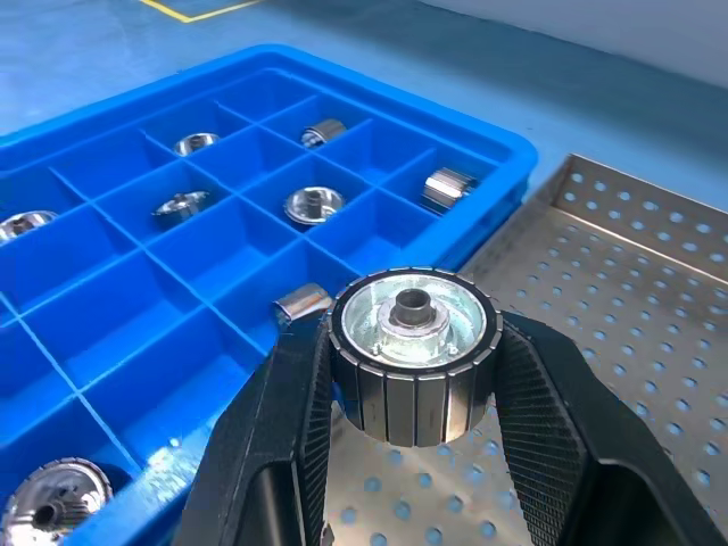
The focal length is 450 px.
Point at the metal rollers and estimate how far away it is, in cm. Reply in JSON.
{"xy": [412, 353], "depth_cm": 8.3}
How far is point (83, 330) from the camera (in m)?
0.210
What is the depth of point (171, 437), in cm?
19.1
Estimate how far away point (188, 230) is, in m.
0.231
